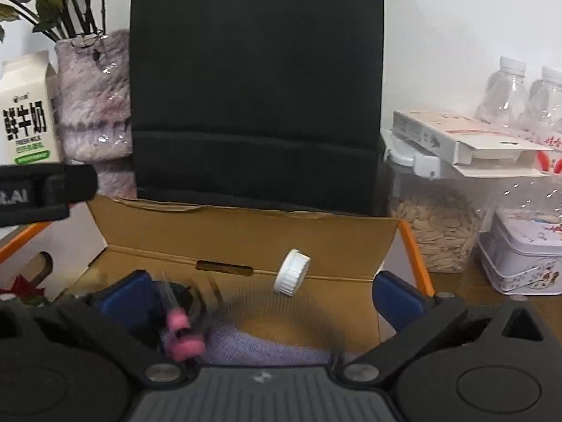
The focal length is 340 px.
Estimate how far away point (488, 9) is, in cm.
28.0
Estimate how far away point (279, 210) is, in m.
0.291
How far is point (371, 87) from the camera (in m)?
0.251
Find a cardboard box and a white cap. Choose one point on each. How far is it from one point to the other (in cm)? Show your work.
Cardboard box: pixel (245, 230), depth ≈ 30.4 cm
White cap: pixel (292, 271), depth ≈ 27.2 cm
Difference in the image plane ≈ 5.1 cm
Depth difference = 30.4 − 27.2 = 3.2 cm
Distance = √(difference in the image plane² + depth difference²) = √(5.1² + 3.2²) = 6.0 cm
